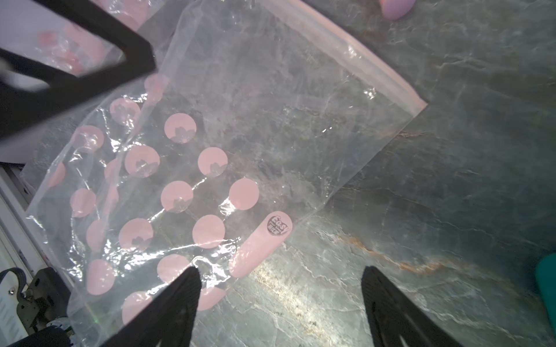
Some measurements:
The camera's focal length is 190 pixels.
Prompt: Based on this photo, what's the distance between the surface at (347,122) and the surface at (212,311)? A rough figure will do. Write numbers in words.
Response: twenty-three centimetres

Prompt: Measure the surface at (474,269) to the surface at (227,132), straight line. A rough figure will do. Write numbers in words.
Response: twenty-five centimetres

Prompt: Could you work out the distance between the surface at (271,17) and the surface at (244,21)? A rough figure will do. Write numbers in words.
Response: three centimetres

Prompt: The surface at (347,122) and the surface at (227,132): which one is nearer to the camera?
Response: the surface at (347,122)

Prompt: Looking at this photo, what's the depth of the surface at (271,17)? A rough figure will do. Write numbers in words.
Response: twenty-two centimetres

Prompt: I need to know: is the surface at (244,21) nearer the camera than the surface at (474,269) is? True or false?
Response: false

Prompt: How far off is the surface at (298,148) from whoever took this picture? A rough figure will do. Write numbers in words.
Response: twenty centimetres

